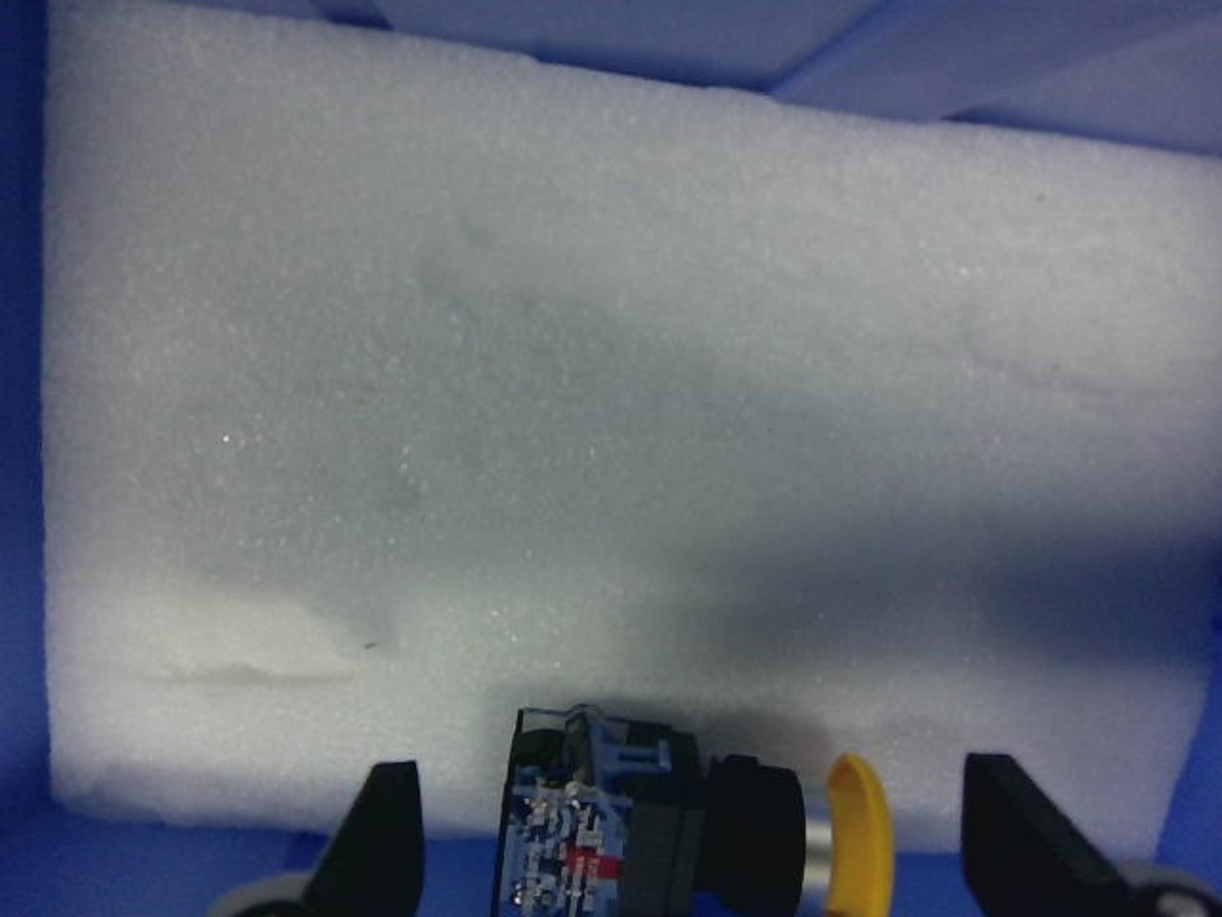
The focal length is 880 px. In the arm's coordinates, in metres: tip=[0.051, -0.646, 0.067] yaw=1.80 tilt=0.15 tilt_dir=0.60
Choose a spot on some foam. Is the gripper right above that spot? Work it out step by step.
Foam: at (485, 383)
Spot straight below the gripper: (662, 678)
Offset right in the image ≈ -0.036 m
Offset up in the image ≈ 0.068 m
Image right, in the arm's axes = (cos(yaw), sin(yaw)) = (cos(1.80), sin(1.80)) = (-0.227, 0.974)
Image up, in the arm's axes = (-sin(yaw), cos(yaw)) = (-0.974, -0.227)
Move = offset right × image right + offset up × image up = -0.036 × (-0.227, 0.974) + 0.068 × (-0.974, -0.227) = (-0.058, -0.051) m
Goal = tip + move = (0.051, -0.646) + (-0.058, -0.051) = (-0.007, -0.697) m
Distance to move = √((-0.058)² + (-0.051)²) = 0.077 m
Lined up (within 0.02 m)? 0.077 ≥ 0.02, so no
